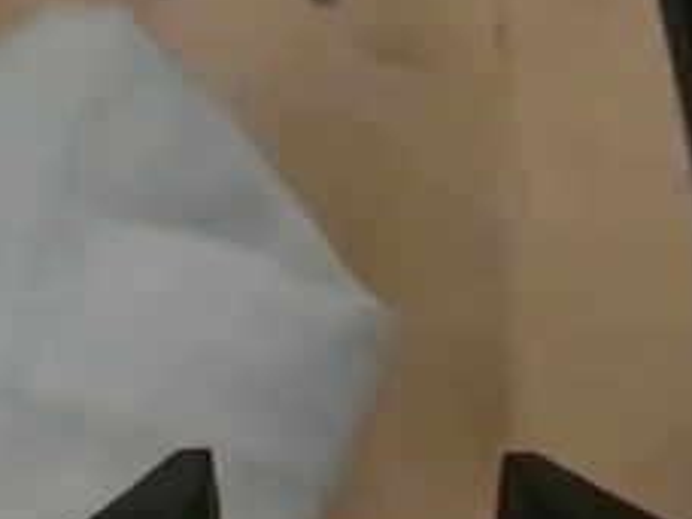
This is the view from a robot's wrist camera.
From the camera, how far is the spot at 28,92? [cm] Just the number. 20.9
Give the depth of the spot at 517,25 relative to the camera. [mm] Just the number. 292
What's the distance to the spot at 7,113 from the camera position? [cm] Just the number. 20.4
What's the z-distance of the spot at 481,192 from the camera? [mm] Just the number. 243
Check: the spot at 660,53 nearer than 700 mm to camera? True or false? true
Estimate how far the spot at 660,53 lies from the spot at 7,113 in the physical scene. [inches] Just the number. 7.7
